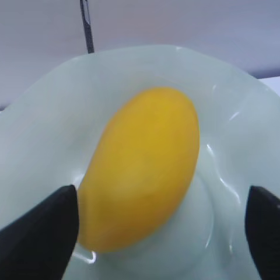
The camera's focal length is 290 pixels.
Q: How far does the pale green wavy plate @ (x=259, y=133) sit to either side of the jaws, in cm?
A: right by 6.9 centimetres
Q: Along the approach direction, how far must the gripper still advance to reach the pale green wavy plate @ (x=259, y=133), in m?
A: roughly 0.084 metres
